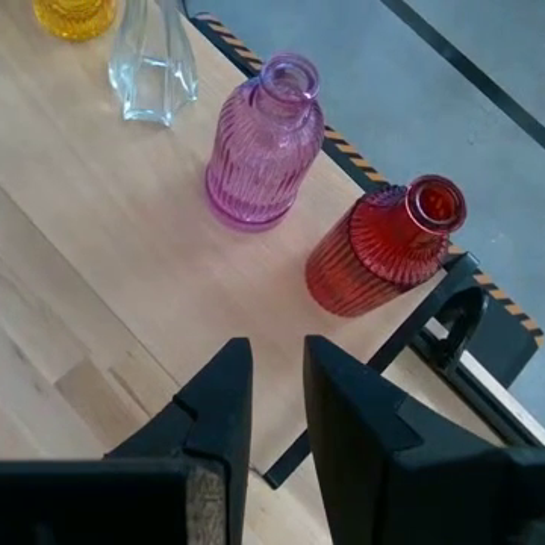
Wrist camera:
<question>Must the jaws be moved left so they line up with the red vase @ x=382, y=249? True or false?</question>
<answer>false</answer>
<question>What is the projected distance from the fingertips to the red vase @ x=382, y=249 along the approach direction in millimeters?</question>
<answer>roughly 143 millimetres</answer>
